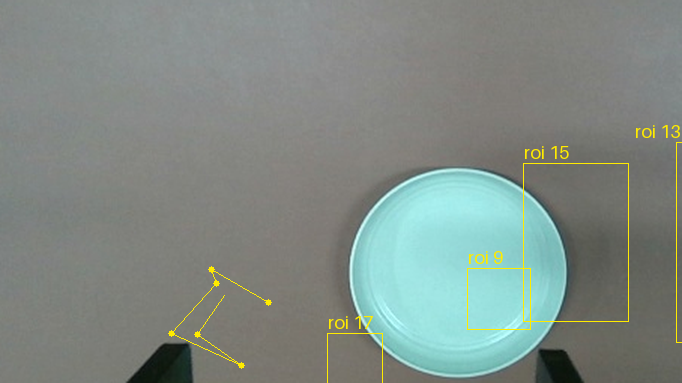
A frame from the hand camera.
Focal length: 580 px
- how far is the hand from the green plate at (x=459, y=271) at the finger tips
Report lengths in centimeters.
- 40.0 centimeters
